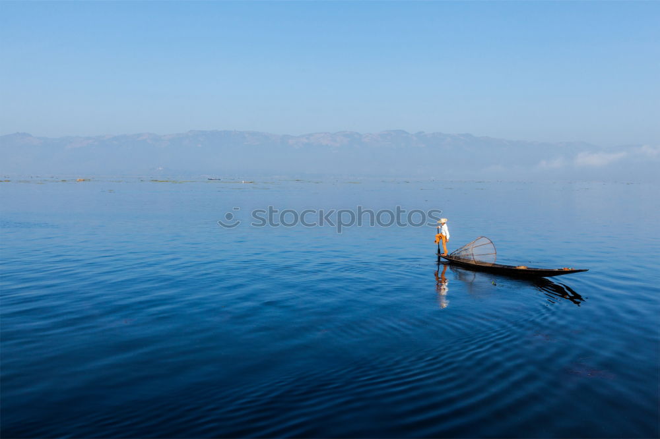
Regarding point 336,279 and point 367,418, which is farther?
point 336,279

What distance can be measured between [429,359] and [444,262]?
20.4m

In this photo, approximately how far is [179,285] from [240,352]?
36.8ft

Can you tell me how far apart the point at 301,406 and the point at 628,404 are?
32.3 ft

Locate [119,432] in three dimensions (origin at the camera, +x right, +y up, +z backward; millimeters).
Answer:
(-5427, -5495, -11016)

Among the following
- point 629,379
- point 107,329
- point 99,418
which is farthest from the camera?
point 107,329

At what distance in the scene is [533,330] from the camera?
1931 centimetres

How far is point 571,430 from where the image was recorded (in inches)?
453

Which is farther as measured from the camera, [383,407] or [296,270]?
[296,270]

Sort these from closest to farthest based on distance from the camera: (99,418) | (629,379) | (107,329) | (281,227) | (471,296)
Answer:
1. (99,418)
2. (629,379)
3. (107,329)
4. (471,296)
5. (281,227)

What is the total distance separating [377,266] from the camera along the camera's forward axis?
3325 centimetres

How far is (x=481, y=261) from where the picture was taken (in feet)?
108

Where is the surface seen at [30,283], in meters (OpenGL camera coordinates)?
(-17.98, -3.82, -25.58)

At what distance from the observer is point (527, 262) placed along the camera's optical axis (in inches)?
1423

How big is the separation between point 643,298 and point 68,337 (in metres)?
29.6

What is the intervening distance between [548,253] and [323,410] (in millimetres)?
34785

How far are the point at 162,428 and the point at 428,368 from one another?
8797mm

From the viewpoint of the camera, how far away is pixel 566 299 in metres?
24.5

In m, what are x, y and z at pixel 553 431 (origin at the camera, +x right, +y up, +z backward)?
(5.98, -5.68, -11.42)

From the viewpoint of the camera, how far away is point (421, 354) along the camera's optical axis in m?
16.4

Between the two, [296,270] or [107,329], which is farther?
[296,270]

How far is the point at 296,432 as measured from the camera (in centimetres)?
1119

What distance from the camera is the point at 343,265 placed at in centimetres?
3344
